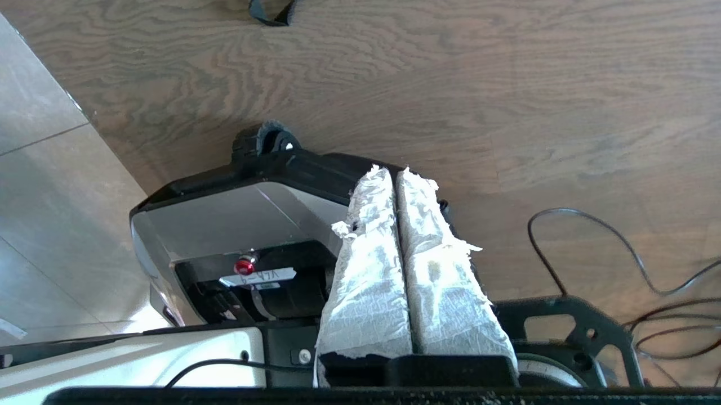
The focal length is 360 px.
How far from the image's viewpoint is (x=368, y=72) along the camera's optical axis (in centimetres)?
57.2

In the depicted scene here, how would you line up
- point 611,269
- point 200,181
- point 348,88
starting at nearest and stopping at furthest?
point 200,181 < point 348,88 < point 611,269

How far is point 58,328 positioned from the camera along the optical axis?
4.393 feet

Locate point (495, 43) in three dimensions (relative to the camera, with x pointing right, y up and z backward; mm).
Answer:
(188, 227, -512)

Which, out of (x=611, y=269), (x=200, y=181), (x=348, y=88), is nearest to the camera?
(x=200, y=181)

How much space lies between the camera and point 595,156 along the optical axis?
586mm

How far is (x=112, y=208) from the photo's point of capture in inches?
32.92

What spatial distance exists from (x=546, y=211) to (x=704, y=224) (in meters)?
0.260

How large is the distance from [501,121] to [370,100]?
21.3 centimetres

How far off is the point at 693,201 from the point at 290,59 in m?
0.708

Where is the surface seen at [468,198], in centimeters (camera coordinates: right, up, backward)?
(19.9, 1.0, -68.3)

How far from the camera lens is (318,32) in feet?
1.796

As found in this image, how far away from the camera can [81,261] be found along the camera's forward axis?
1.001 m

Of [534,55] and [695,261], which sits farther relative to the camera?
[695,261]

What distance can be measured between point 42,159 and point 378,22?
78.7 centimetres

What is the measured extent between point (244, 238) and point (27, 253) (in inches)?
38.16

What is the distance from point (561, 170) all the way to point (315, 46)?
1.488 feet

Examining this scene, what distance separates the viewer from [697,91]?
1.649ft

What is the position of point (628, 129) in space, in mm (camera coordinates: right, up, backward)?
(407, 113, -551)

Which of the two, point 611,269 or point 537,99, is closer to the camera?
point 537,99

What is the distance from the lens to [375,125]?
62.3 centimetres

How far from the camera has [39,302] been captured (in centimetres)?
123.6

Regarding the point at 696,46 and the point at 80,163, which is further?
the point at 80,163
